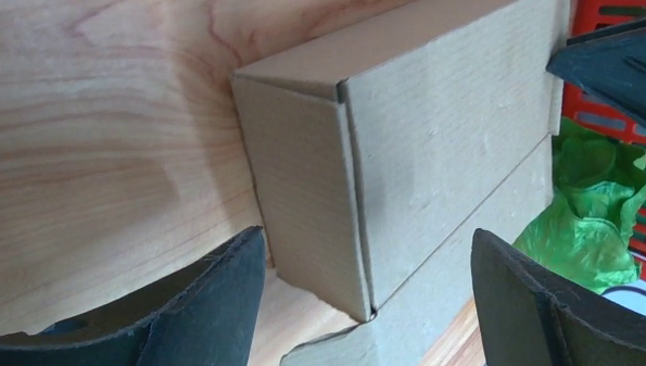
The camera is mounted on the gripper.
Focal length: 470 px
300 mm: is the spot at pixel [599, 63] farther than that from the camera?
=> No
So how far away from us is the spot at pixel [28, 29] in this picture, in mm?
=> Roughly 123 mm from the viewpoint.
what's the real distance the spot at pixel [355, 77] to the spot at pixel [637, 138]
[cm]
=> About 32.6 cm.
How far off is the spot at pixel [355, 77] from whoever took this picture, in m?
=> Roughly 0.133 m.
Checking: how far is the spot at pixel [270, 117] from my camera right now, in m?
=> Somewhere near 0.157 m.
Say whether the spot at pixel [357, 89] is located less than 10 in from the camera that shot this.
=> Yes
